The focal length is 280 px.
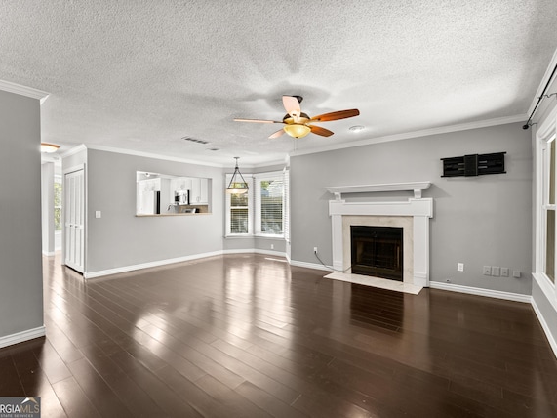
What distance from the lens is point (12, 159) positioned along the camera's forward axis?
9.05ft

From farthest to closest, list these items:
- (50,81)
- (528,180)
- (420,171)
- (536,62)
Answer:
1. (420,171)
2. (528,180)
3. (50,81)
4. (536,62)

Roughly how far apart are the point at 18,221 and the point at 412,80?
4.01 m

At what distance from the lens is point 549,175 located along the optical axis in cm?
287

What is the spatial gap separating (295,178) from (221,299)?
3114 millimetres

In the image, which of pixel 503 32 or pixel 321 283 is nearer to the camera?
pixel 503 32

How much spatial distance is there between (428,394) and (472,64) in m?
2.62

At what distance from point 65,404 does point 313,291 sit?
3058 millimetres

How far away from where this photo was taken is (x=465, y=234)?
4017mm

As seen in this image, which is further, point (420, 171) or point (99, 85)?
point (420, 171)

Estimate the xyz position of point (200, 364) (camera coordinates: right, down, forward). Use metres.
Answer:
(-0.64, 1.28, 2.32)

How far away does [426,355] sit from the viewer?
2380 mm

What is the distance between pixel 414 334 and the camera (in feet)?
9.14

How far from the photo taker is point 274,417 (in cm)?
172

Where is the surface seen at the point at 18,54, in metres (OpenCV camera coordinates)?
(-1.98, -1.18, 2.22)

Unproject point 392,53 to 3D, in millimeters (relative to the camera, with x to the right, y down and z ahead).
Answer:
(896, -1216, 2139)

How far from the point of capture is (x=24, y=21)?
6.05ft

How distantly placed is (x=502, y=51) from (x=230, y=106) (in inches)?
103

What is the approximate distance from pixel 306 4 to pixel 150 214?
18.1 ft

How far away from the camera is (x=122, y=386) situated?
6.79 feet

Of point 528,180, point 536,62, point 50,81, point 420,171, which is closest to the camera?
point 536,62

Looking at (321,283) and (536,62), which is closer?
(536,62)

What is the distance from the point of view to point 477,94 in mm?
2918
